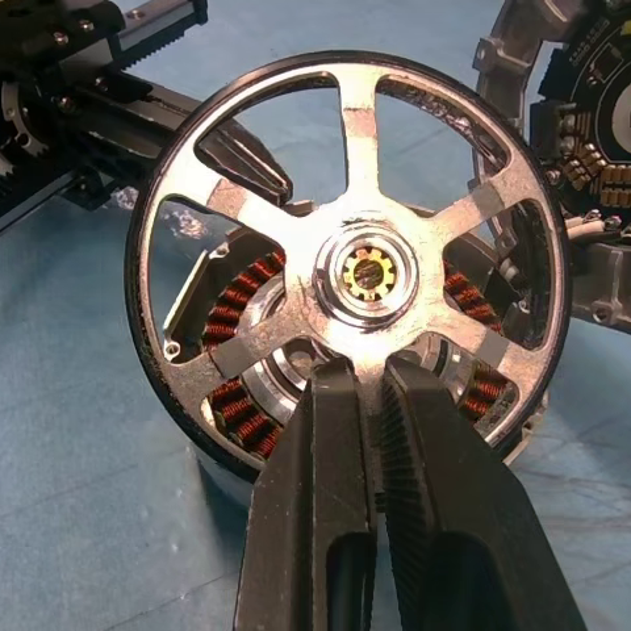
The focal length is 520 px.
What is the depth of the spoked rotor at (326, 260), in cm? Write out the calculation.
Actual span ~ 7.9 cm
Edge pixels: (126, 286), (563, 231)
Span in pixels = sqrt((563 - 126)**2 + (286 - 231)**2) = 440 px
Depth = focal length * actual span / span in pixels = 520 * 7.9 / 440 = 9.3 cm
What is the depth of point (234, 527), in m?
0.14
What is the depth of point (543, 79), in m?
0.13
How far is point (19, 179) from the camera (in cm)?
16.3
